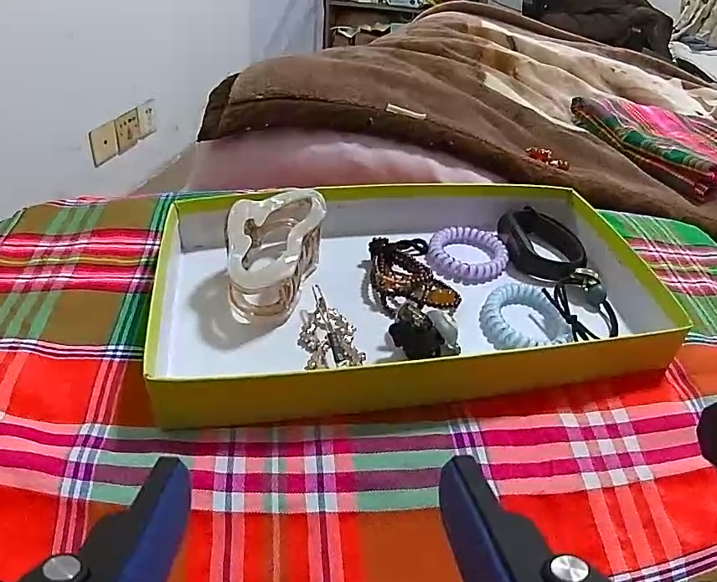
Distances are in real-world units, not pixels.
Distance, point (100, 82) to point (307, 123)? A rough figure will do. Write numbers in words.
Eight hundred four millimetres
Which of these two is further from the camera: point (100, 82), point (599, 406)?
Point (100, 82)
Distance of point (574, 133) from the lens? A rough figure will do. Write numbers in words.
Six hundred forty-seven millimetres
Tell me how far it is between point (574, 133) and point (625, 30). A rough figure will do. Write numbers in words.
One thousand seven hundred fifty-one millimetres
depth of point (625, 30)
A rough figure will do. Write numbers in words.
One thousand eight hundred thirty-five millimetres
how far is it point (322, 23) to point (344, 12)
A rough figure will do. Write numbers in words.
One hundred twenty-five millimetres
